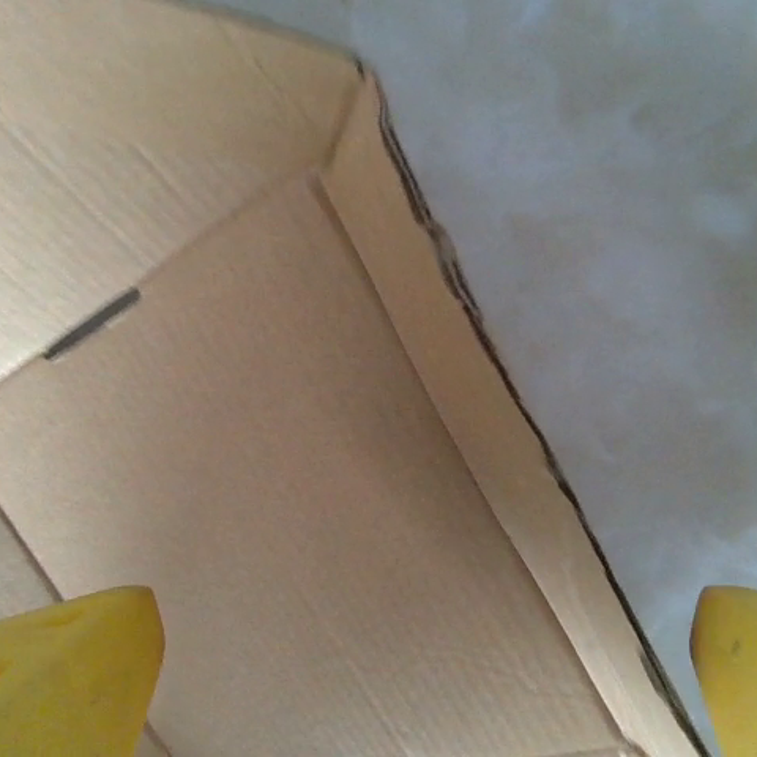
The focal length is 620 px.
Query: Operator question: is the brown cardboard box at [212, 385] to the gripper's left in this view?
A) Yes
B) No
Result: A) Yes
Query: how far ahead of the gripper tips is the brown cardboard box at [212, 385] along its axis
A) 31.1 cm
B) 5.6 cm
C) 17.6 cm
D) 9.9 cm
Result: D) 9.9 cm
